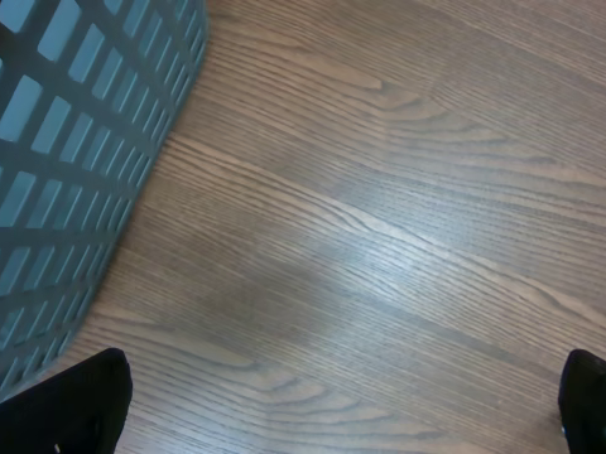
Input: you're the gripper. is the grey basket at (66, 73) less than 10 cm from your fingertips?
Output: no
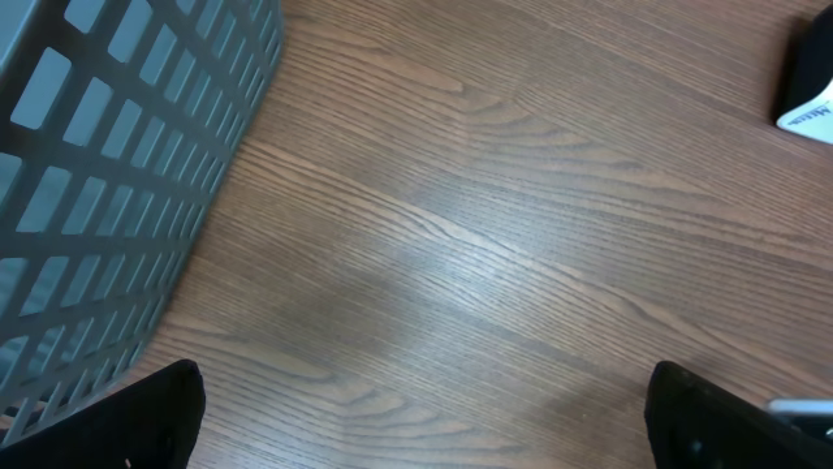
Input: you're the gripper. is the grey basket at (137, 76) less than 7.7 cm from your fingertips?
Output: no
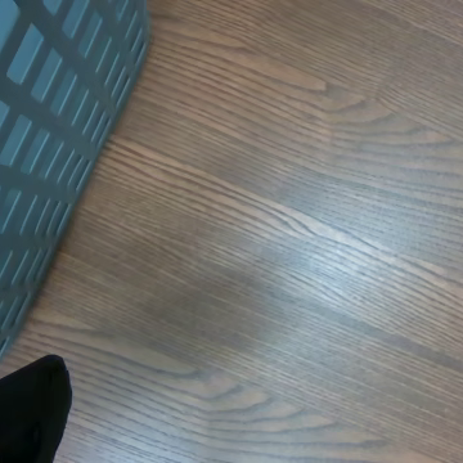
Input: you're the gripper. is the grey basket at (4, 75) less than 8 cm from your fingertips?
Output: no
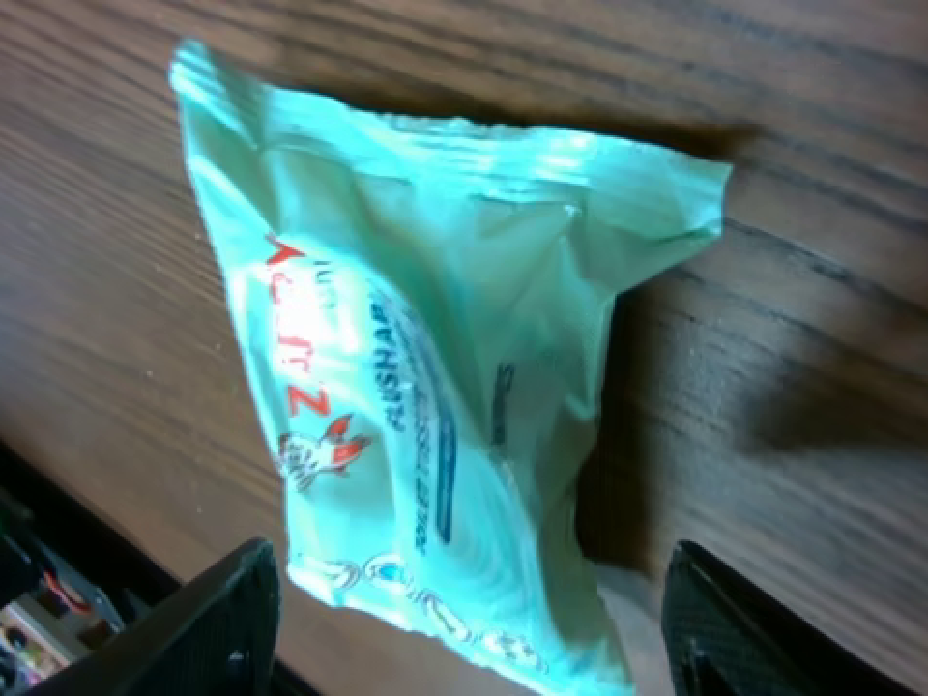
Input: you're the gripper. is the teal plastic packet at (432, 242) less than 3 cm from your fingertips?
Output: no
